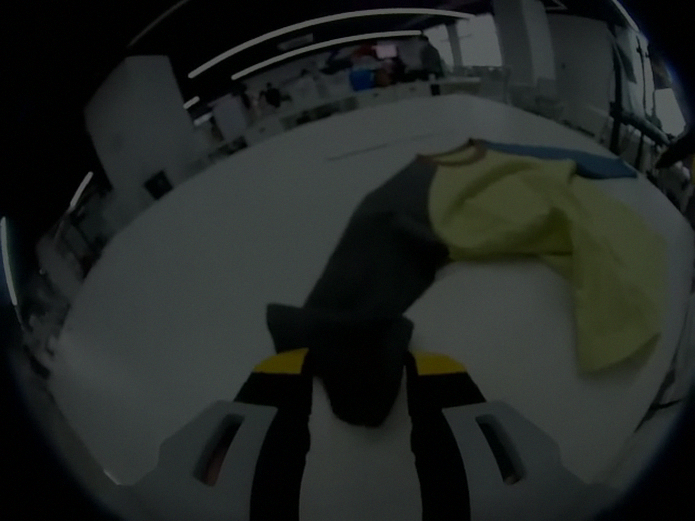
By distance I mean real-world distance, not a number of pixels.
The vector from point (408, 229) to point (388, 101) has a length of 2.267 metres.
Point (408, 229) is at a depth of 0.217 metres.
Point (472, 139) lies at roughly 0.350 metres from the camera.
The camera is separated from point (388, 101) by 1.909 metres.
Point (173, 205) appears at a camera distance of 0.631 metres.
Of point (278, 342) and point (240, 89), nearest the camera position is point (278, 342).
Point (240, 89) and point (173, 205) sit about 5.133 metres from each other.
